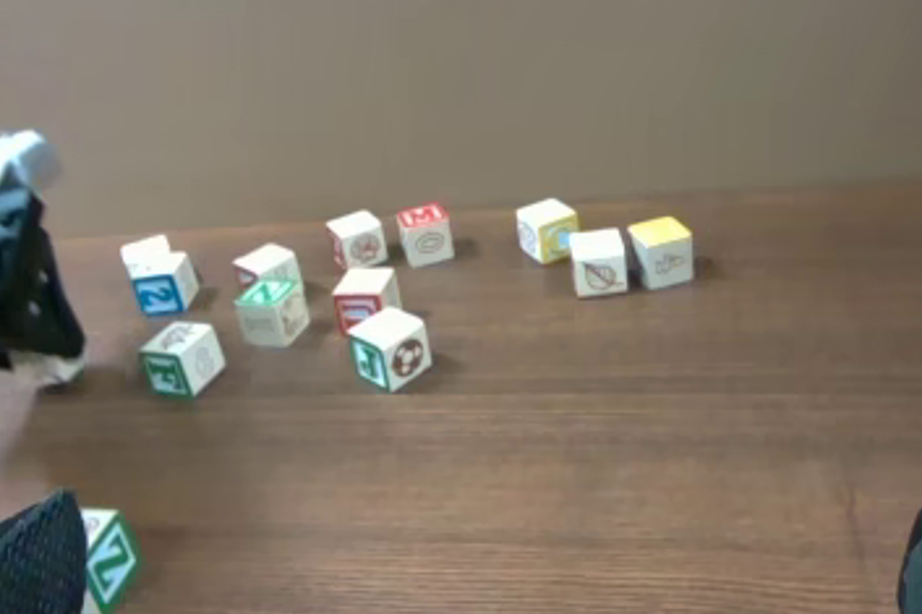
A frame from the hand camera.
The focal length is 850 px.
### which is closer to the gripper fingertips, the red-faced cube at 364,291 or the green-lettered cube at 116,555?
green-lettered cube

### Toward the pale wooden cube at 387,338: must the green-lettered cube at 116,555 shift left or right in the frame?
right

### To head to the green-lettered cube at 116,555, should the pale wooden cube at 387,338 move down or up in the image?
down

